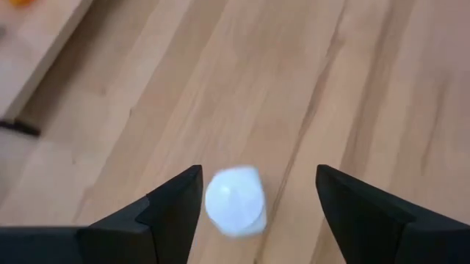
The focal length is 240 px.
Question: To pick up the white cap at (236, 210), how wide is it across (cm)? Tell me briefly.
Answer: About 3.8 cm, judging by the image.

